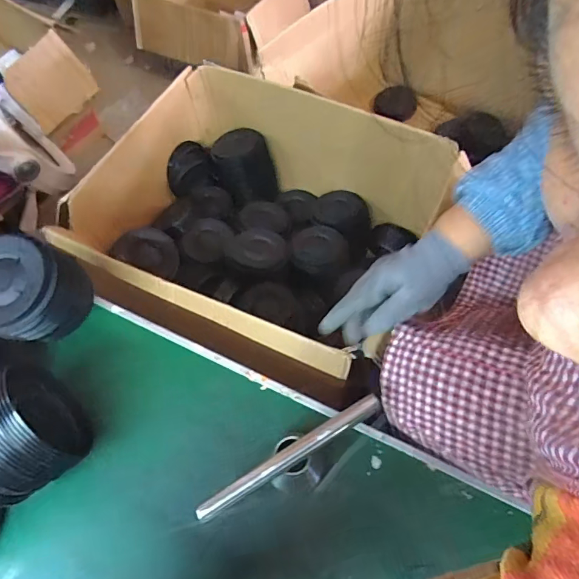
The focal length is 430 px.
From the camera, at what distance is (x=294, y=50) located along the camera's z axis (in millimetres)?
1050

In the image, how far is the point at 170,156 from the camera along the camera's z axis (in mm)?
990

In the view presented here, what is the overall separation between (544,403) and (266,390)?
12.07 inches

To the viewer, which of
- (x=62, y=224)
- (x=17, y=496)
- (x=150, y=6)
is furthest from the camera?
(x=150, y=6)

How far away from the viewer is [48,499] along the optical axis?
0.463 meters

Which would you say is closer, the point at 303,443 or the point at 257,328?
the point at 303,443

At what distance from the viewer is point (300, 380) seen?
1.942 ft

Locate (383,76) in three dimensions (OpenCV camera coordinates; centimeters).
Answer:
(28.6, -64.5, 129.2)

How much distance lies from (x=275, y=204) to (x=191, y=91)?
0.999 feet

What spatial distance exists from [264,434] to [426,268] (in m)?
0.260

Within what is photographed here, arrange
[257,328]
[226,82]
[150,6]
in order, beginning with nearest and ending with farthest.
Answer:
1. [257,328]
2. [226,82]
3. [150,6]

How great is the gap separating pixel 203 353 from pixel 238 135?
2.171ft

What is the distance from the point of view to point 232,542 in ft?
1.424

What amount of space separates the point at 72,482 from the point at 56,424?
82 millimetres

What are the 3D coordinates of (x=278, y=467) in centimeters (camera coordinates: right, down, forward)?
(-1.1, 17.1, 41.0)

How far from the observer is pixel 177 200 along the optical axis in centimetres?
101.5

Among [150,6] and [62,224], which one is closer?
[62,224]

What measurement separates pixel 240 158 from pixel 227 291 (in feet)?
1.241

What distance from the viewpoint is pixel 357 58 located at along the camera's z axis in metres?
1.188

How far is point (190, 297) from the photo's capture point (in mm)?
631

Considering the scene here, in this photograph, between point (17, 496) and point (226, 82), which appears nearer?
point (17, 496)

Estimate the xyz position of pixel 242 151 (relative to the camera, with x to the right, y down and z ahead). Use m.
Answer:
(-0.113, -0.332, 1.024)

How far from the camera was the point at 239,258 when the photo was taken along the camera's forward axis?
0.854 metres
